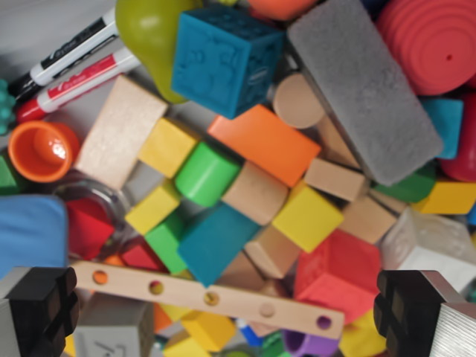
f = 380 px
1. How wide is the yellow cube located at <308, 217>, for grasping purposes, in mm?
46 mm
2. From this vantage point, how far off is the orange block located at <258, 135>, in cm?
32 cm
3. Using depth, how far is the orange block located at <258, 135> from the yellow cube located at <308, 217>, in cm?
8 cm
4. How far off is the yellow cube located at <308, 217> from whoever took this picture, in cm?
32 cm
